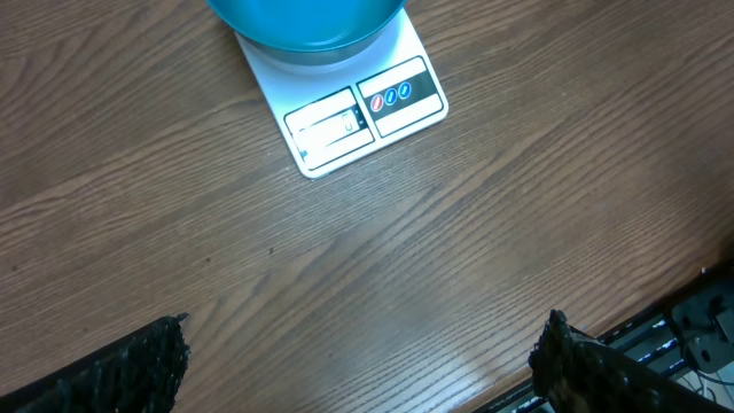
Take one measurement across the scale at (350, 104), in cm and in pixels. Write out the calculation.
Actual size ≈ 15.1 cm
Edge pixels: (272, 109), (420, 40)
Size in the image = √((420 − 272)² + (109 − 40)²) = 163 px
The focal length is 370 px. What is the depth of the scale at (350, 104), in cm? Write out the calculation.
Distance = focal length × actual size ÷ size in the image = 370 × 15.1 ÷ 163 = 34.3 cm
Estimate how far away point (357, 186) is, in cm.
35.5
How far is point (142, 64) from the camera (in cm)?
34.9
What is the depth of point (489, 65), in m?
0.372
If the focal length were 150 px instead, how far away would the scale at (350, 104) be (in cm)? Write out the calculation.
Distance = focal length × actual size ÷ size in the image = 150 × 15.1 ÷ 163 = 13.9 cm
